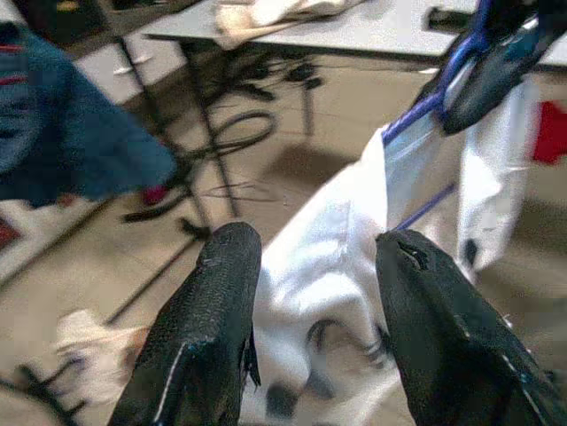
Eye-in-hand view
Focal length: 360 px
How far does the camera sit from the surface at x=430, y=287 (millimetres)?
Answer:
About 70 mm.
Length of the straight line joining the surface at x=315, y=21 and the surface at x=236, y=21 (millimetres)?
Answer:
About 174 mm.
how much behind the surface at x=417, y=292 is the surface at x=104, y=392
[millimetres]
Answer:
About 835 mm.
Would you say the surface at x=254, y=21 lies more than 1000 mm from where the camera is? Return a boolean.
Answer:
False
Estimate the distance that separates the surface at x=417, y=292 and the surface at x=10, y=389. [millimetres]
Answer:
About 1120 mm.
